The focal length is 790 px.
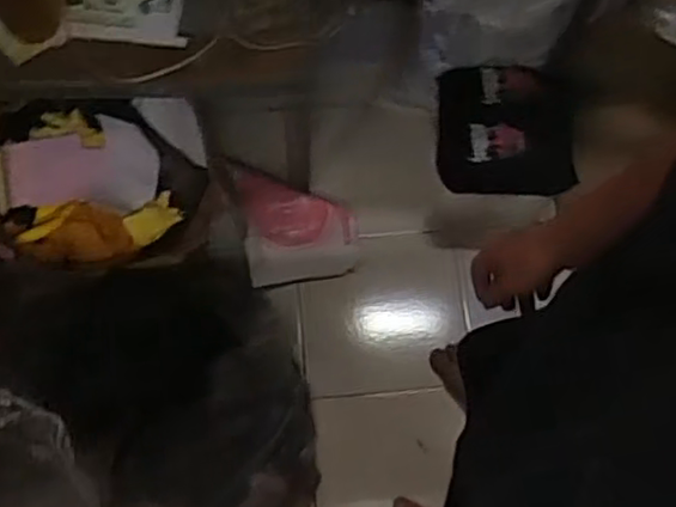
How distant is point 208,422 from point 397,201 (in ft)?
1.825

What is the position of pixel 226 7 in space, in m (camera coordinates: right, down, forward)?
(-0.161, -0.355, 1.140)

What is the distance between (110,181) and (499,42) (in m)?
0.749

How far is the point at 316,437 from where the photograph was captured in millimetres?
1353

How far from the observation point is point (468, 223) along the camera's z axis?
1.527 metres

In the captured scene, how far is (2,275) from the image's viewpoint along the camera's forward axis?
4.456 feet

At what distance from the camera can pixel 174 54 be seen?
1.166 meters

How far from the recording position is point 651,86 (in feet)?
5.314

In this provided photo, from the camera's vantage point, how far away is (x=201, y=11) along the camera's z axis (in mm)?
1127

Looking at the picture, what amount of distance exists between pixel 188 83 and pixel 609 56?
900 millimetres

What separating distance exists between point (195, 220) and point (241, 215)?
0.321 feet

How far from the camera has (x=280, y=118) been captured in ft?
5.270

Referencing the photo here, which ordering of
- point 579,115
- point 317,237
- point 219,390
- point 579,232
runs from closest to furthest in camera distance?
point 579,232 < point 219,390 < point 317,237 < point 579,115

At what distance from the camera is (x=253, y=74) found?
3.964 feet

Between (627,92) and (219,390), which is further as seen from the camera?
(627,92)

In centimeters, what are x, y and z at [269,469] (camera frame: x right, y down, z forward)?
(-11.3, 35.8, 131.0)

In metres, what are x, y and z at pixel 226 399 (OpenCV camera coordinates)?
(-0.180, 0.238, 1.280)

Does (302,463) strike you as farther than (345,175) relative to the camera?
No

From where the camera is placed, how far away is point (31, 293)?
133.8cm

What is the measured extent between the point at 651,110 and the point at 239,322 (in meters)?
0.968

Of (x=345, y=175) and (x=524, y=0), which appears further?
(x=345, y=175)

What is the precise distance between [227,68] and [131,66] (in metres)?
0.141

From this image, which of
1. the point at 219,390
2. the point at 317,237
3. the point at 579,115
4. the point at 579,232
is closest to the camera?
the point at 579,232
